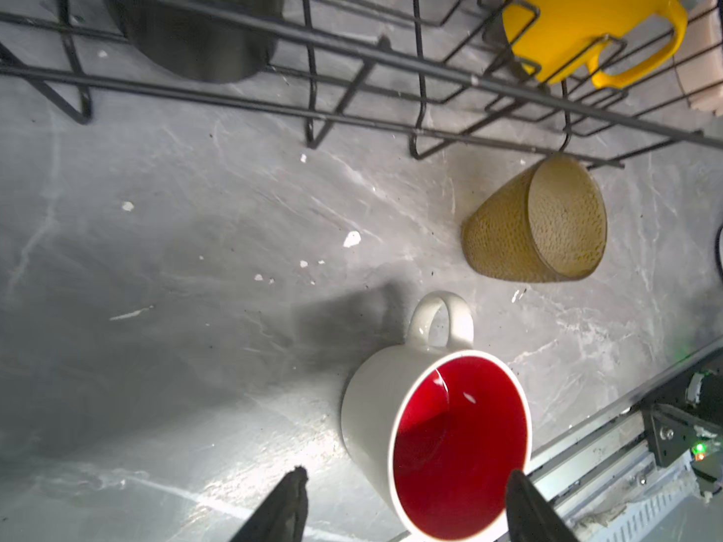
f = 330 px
(1) Which of the black mug at (206, 50) or the yellow mug at (573, 23) could be slid right, as the camera sees it, without getting any closer to the other?
Solution: The yellow mug.
(2) Splitting the photo into two halves along a vertical line through the gripper, is the black mug at (206, 50) missing from the left or right part?
Solution: Right.
(3) To centre the amber tumbler, which direction would be counterproductive to pan, right or left?
Solution: Left.
(4) In an upside-down mirrored copy of this picture, flipped only top to bottom, which half holds the amber tumbler: left or right?
Solution: Right.
